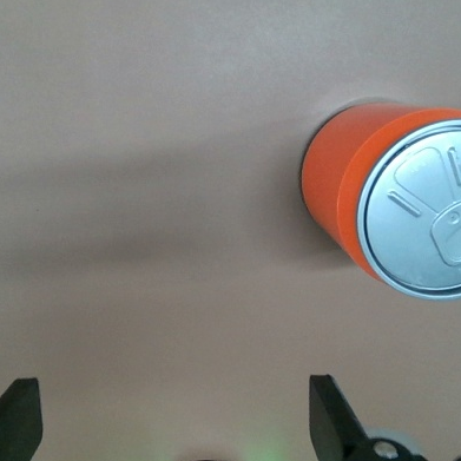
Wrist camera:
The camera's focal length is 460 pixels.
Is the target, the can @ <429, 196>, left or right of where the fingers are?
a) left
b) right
b
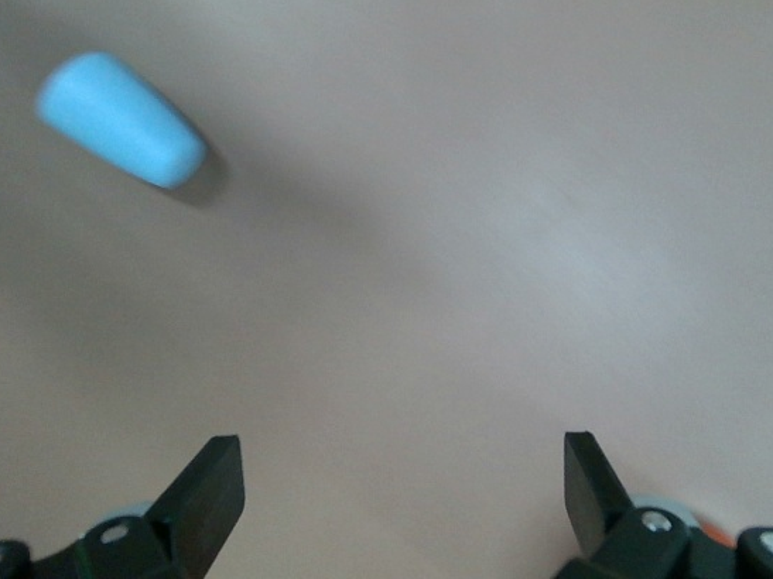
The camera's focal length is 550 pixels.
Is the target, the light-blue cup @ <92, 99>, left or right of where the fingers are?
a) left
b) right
a
